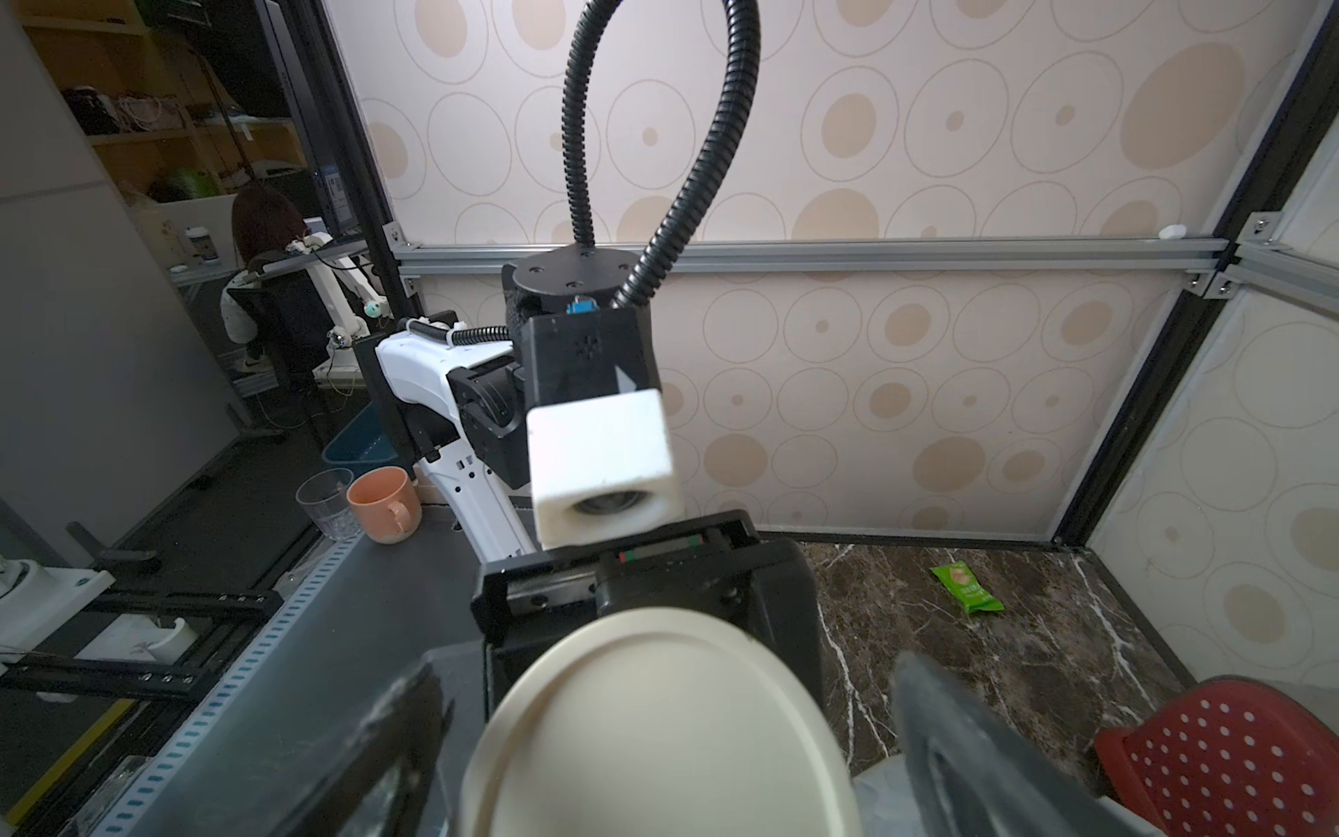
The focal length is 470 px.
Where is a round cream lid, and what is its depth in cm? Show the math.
Pixel: (657, 730)
Edges: (489, 722), (825, 722)
Span in pixels = 825 - 489 = 336 px
Physical span ≈ 6.5 cm
Depth = focal length × physical span / span in pixels = 470 × 6.5 / 336 = 9.1 cm
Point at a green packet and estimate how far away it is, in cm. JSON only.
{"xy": [955, 577], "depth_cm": 68.0}
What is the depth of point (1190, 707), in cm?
42.1
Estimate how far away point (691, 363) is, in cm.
69.1
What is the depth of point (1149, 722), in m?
0.45
